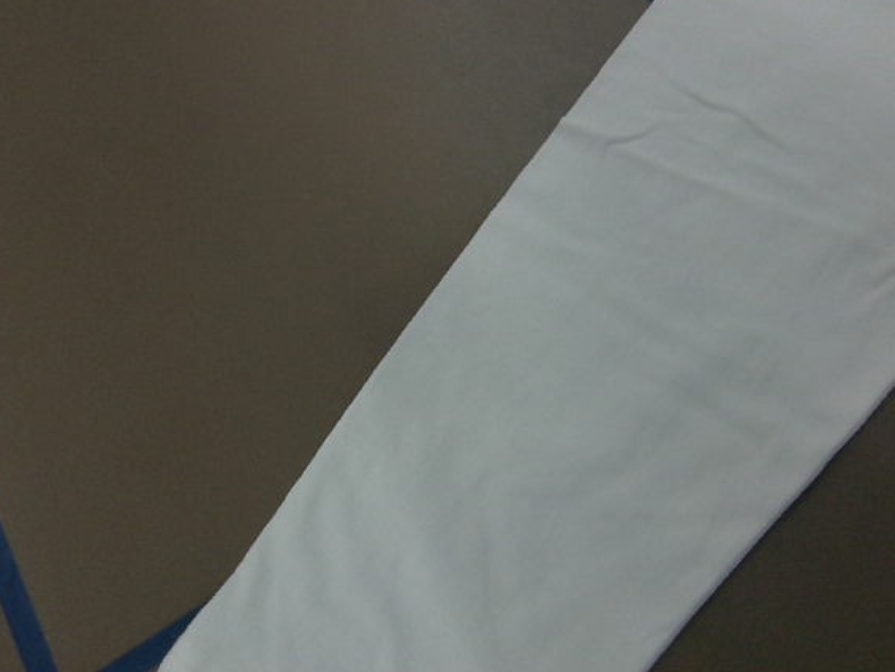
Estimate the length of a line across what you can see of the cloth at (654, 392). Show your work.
Physical size ≈ 16.1 cm
Edge pixels: (466, 249), (793, 497)
Apparent size = √((793 - 466)² + (497 - 249)²) = 410 px
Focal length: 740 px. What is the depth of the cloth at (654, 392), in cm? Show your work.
Distance = focal length × physical size / apparent size = 740 × 16.1 / 410 = 29.1 cm
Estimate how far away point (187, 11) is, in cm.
40.7
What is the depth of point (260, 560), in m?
0.274
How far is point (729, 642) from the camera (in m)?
0.254
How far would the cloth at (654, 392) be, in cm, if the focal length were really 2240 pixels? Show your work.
Distance = focal length × physical size / apparent size = 2240 × 16.1 / 410 = 88.0 cm
